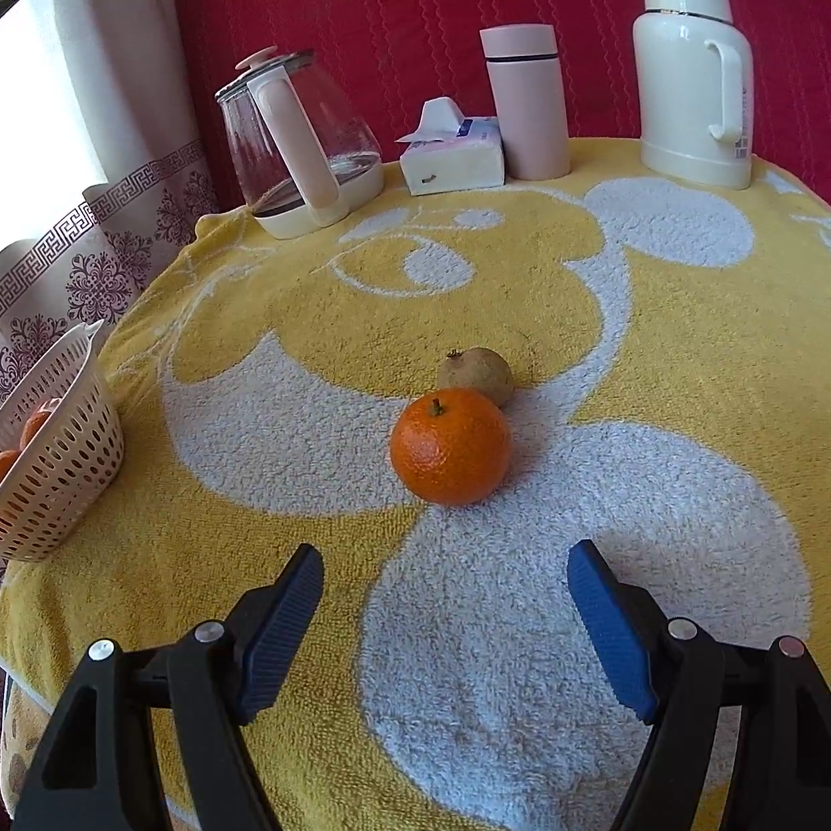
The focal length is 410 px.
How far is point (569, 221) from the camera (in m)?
0.24
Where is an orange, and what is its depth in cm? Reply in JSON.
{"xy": [450, 447], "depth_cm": 12.4}
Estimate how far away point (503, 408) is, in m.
0.17
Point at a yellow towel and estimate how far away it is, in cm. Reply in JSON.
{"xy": [681, 347], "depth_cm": 16.3}
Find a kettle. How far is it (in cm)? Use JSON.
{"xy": [296, 146], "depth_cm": 24.5}
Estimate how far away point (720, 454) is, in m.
0.13
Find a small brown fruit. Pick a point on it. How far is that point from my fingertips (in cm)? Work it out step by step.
Where the fingertips would meet: pixel (449, 552), depth ≈ 12.9 cm
Small brown fruit: pixel (476, 375), depth ≈ 15.0 cm
Forward = object depth − fingertip depth = 15.0 − 12.9 = 2.1 cm
Right of the fingertips ≈ 1.0 cm
Down from the fingertips ≈ -6.0 cm
Total distance = √(forward² + right² + down²) = √(2.1² + 1.0² + (-6.0)²) = 6.4 cm
